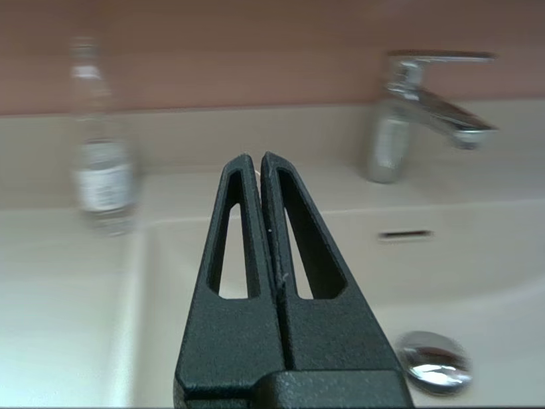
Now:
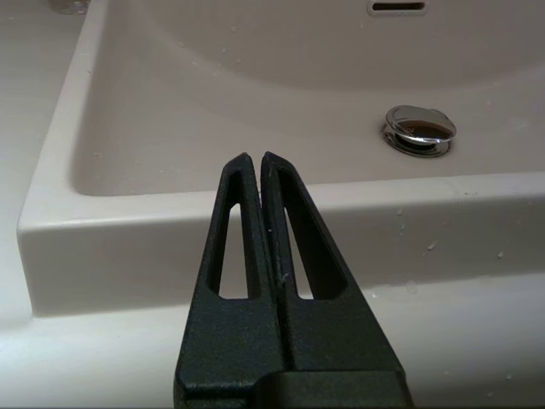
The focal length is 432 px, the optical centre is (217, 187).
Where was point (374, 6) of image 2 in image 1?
[383, 235]
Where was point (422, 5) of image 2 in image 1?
[426, 232]
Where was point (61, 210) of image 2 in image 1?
out of view
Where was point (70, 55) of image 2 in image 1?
[109, 301]
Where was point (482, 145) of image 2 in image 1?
[497, 382]
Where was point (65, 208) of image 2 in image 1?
out of view
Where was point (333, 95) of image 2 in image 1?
hidden
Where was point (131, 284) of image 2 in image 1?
out of view
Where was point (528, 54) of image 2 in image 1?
[535, 269]
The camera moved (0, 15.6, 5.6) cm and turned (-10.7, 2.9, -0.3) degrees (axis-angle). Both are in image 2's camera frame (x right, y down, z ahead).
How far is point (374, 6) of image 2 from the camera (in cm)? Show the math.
Match in image 1: (383, 235)
Lens distortion: small
Corrected for the turn = (383, 235) rotated by (10.7, -2.9, 0.3) degrees = (358, 155)
Shift in y = 155 - 6 = 149 px
Pixels from centre = 155 - 187 = -32 px
Depth = (focal length * move down - pixels from centre * move ahead) / shift = (432 * 15.6 - (-32) * 5.6) / 149 = (6739.2 - (-179.2)) / 149 = 6918.4 / 149 = 46.4 cm
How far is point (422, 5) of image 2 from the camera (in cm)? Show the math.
Match in image 1: (426, 232)
Lens distortion: small
Corrected for the turn = (426, 232) rotated by (10.7, -2.9, 0.3) degrees = (399, 152)
Shift in y = 152 - 5 = 147 px
Pixels from centre = 152 - 187 = -35 px
Depth = (focal length * move down - pixels from centre * move ahead) / shift = (432 * 15.6 - (-35) * 5.6) / 147 = (6739.2 - (-196)) / 147 = 6935.2 / 147 = 47.2 cm
